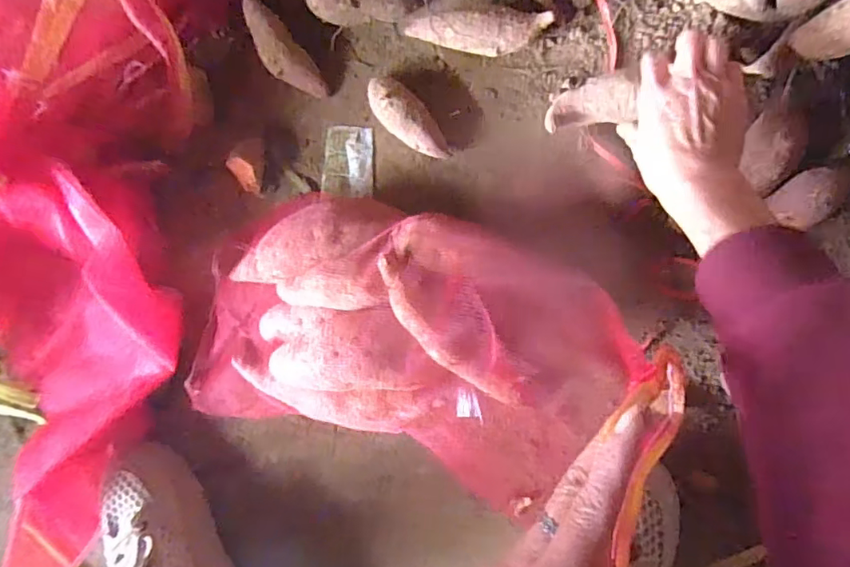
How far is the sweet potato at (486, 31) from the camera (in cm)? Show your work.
Endpoints: (400, 26), (550, 25)
Actual size ≈ 13.3 cm
Size in pixels = √((550 − 400)² + (26 − 25)²) = 150 px
Focal length ≈ 530 px
Depth = focal length × actual size ÷ size in pixels = 530 × 13.3 ÷ 150 = 47.0 cm
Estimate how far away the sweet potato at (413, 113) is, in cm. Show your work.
Endpoints: (370, 79), (448, 158)
Actual size ≈ 10.1 cm
Size in pixels = √((448 − 370)² + (158 − 79)²) = 111 px
Depth = focal length × actual size ÷ size in pixels = 530 × 10.1 ÷ 111 = 48.2 cm
